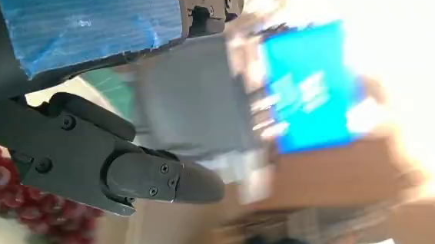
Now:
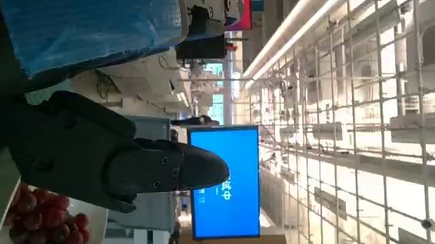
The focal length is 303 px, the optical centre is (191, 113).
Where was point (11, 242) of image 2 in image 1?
[11, 217]
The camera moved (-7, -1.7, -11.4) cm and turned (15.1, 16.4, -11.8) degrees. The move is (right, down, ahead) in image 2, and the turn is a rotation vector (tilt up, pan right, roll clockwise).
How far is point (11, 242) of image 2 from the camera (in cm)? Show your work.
Match in image 1: (11, 217)
Lens distortion: small
With the camera's turn undone = (11, 217) rotated by (-15.1, -16.4, 11.8) degrees = (-218, 296)
Disparity in x = -218 - 11 = -229 px
Pixels from centre = -218 - 191 = -409 px
Depth = (focal length × move right - pixels from centre × move ahead) / disparity = (303 × (-7) - (-409) × (-11.4)) / (-229) = (-2121 - 4662.6) / (-229) = -6783.6 / (-229) = 29.6 cm
